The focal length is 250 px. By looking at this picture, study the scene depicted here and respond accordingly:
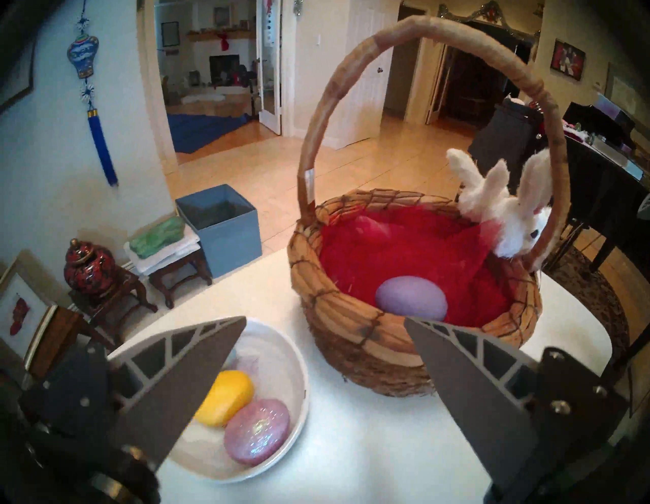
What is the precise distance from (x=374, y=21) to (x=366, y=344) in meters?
3.546

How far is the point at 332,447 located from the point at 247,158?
9.395 ft

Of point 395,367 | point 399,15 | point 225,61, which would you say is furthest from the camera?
point 225,61

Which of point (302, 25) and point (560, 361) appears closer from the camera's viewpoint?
point (560, 361)

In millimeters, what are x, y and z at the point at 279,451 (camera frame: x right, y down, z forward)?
(-32, 138, 155)

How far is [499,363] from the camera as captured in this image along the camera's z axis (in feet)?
0.218

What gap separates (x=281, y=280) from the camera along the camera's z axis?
0.342 m

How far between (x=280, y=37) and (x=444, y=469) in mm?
3665

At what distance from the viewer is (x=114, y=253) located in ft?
3.533

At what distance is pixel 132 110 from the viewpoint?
34.50 inches

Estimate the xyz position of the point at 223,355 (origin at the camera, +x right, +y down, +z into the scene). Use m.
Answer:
(-0.040, 0.040, 0.094)

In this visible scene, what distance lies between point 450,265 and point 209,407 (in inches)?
10.09

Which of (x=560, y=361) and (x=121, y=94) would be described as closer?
(x=560, y=361)

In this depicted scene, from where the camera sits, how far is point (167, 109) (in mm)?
4135

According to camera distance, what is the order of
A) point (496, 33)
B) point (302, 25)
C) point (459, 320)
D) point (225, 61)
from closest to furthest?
point (459, 320) → point (302, 25) → point (496, 33) → point (225, 61)

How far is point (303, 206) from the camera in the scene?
22.5 centimetres

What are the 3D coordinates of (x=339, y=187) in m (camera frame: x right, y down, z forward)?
(0.142, -0.599, 2.259)

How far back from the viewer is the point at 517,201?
0.204 m

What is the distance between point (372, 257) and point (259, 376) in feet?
0.543

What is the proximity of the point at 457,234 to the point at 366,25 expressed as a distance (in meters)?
3.258

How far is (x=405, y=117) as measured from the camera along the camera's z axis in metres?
4.443

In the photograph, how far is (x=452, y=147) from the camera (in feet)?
11.820

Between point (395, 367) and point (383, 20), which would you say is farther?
point (383, 20)
